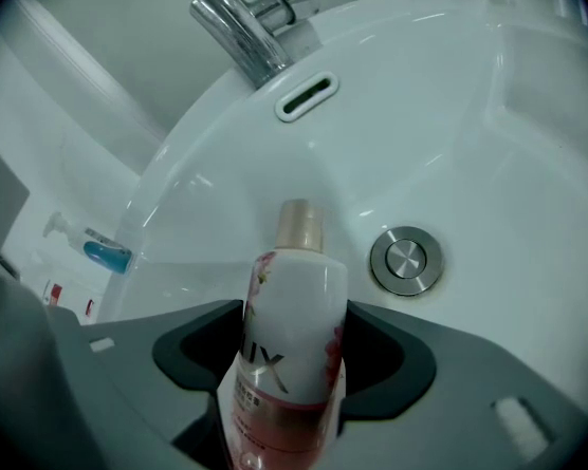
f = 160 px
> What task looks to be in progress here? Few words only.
gripping a bottle at a sink
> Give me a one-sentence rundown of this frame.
A gripper with dark pads holds a white and pink bottle with a gold-toned cap over a white sink, with a chrome faucet above and a pump bottle of blue liquid off to the left.
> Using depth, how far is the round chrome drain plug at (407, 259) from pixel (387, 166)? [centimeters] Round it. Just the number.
9
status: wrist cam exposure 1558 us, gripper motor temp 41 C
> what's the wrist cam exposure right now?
The wrist cam exposure is 1558 us.
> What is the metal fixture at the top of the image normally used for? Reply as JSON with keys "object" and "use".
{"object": "faucet", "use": "supplying water for washing"}
